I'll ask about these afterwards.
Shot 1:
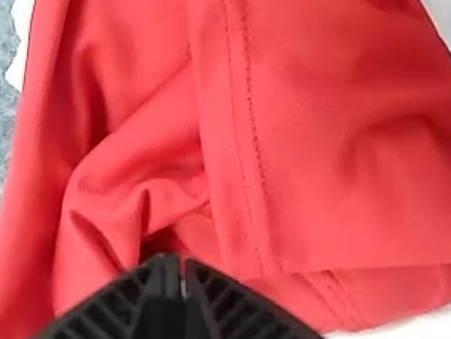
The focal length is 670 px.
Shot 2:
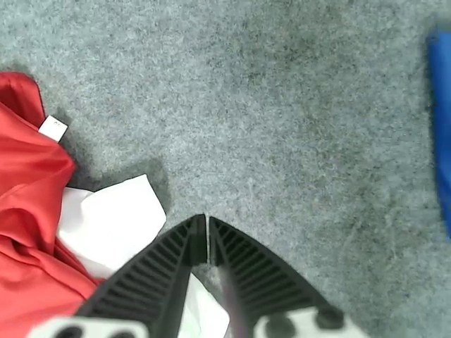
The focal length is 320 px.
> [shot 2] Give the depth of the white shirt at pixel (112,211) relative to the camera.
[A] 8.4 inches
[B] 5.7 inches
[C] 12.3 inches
A
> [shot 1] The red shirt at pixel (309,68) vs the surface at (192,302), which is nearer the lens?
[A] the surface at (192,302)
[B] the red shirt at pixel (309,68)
A
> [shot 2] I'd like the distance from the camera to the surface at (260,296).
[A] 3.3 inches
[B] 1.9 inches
A
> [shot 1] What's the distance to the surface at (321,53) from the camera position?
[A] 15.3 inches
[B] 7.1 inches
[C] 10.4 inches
B
